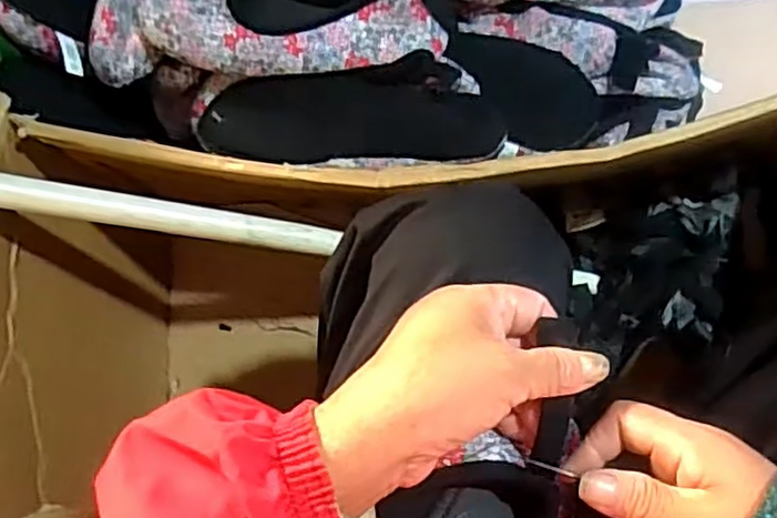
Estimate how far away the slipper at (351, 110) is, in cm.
62.9
